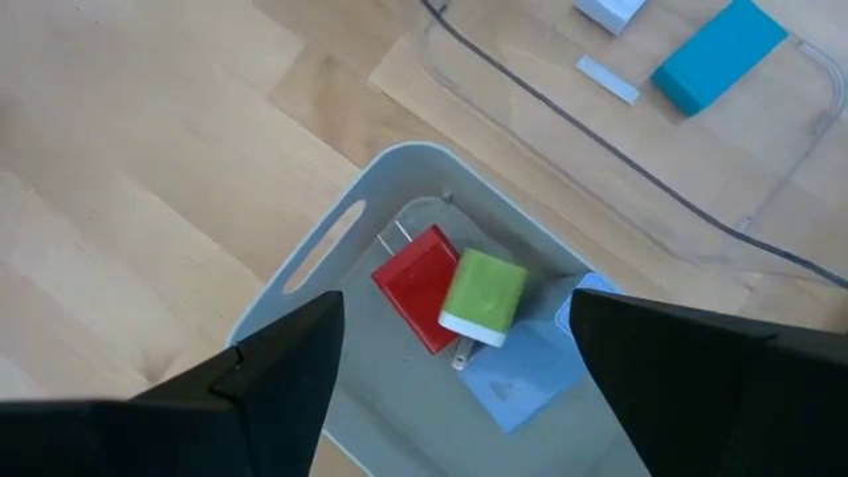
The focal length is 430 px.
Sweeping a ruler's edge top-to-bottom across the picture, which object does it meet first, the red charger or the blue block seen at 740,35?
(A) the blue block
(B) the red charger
A
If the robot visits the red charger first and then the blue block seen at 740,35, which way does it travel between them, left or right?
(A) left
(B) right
B
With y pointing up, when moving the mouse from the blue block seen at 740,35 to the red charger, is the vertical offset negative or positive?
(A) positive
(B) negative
B
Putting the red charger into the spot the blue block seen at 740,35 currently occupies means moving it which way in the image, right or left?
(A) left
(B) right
B
